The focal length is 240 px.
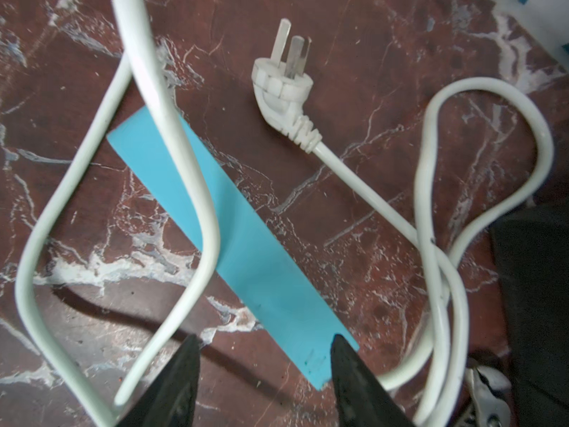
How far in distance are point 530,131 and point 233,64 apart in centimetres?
22.5

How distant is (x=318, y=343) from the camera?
12.4cm

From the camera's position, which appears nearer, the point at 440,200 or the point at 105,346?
the point at 105,346

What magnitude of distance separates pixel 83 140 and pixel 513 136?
30.0 cm

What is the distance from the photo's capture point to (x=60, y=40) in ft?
0.419

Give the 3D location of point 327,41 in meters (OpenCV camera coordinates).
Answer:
(0.027, -0.106, 0.160)

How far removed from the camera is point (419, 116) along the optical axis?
17.8 cm

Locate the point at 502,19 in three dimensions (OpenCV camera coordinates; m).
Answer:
(0.155, -0.130, 0.184)

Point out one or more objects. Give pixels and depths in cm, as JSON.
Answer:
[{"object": "teal power strip", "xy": [242, 244], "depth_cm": 11.1}]

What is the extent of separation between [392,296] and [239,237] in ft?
0.443

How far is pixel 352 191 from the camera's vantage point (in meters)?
0.173

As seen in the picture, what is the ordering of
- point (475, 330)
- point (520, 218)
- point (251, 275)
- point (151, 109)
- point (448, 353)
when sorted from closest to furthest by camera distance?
point (151, 109)
point (251, 275)
point (448, 353)
point (520, 218)
point (475, 330)

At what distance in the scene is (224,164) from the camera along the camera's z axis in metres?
0.153

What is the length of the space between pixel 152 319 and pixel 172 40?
16.7cm

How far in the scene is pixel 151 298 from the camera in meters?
0.152

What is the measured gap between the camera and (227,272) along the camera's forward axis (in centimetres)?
11.1

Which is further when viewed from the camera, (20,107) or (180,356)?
(20,107)

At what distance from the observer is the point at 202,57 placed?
145 mm
